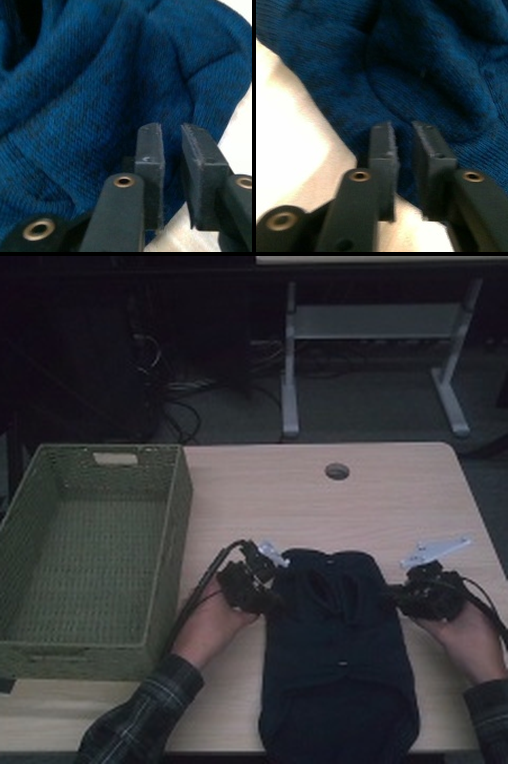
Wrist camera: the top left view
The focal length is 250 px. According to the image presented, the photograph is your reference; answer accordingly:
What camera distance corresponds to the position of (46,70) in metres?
0.09

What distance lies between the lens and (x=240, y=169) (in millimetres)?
123

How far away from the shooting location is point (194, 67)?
0.355ft

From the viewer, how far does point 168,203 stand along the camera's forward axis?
0.315ft

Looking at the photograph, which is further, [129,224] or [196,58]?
[196,58]

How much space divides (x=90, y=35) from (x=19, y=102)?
0.04m

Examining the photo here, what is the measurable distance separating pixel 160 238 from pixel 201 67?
0.08 m

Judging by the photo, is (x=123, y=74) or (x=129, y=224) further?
(x=123, y=74)

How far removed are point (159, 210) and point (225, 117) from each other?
0.183 feet

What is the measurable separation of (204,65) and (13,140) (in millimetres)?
86

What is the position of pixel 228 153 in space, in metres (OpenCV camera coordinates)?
(0.055, 0.015, 0.127)

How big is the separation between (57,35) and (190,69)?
57 millimetres

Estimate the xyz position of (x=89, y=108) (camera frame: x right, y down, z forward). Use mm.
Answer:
(-15, -7, 102)

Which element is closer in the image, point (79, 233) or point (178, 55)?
point (79, 233)

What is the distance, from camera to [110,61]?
105 mm

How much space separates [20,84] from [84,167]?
0.04 meters

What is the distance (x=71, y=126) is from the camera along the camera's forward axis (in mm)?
103

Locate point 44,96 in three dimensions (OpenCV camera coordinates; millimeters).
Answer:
(-33, -12, 104)

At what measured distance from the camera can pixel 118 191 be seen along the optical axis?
6.5cm

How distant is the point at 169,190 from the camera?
97 mm

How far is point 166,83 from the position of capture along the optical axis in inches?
4.16
